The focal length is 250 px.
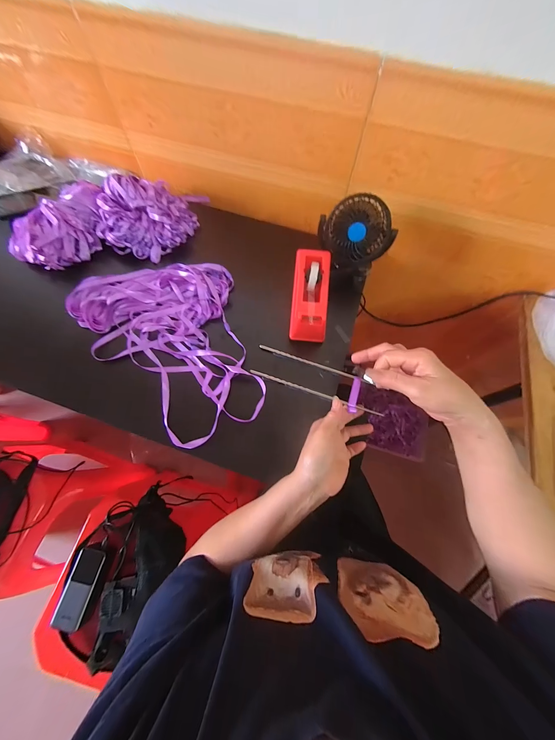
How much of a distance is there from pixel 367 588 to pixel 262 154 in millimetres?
679

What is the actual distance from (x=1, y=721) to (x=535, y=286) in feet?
6.61

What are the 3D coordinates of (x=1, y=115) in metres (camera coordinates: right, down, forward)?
(-0.598, -0.552, 0.550)

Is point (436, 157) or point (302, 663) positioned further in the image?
point (436, 157)

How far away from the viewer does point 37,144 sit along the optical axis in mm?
567

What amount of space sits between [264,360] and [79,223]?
44.0cm

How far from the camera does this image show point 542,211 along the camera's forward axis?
415 mm

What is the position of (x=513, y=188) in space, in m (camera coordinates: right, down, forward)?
(0.368, -0.282, 0.396)

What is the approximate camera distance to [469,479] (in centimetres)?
31.2

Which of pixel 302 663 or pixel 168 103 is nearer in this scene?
pixel 302 663

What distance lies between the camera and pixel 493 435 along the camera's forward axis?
276mm

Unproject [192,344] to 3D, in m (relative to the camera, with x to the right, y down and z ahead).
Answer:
(-0.146, -0.044, 0.435)

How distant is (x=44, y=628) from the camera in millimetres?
522

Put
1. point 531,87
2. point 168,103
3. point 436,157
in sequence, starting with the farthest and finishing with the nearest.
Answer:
point 168,103
point 436,157
point 531,87

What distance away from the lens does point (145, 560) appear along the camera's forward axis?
1.703ft

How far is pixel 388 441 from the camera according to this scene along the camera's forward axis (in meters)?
1.01

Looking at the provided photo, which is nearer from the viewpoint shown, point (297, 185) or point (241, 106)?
point (241, 106)

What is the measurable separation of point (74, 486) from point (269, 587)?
705 millimetres

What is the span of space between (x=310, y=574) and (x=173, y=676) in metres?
0.14

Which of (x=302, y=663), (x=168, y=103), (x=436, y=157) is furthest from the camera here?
(x=168, y=103)

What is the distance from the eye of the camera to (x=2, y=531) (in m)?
0.61

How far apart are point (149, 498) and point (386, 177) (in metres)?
0.82

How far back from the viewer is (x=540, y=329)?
0.49 metres
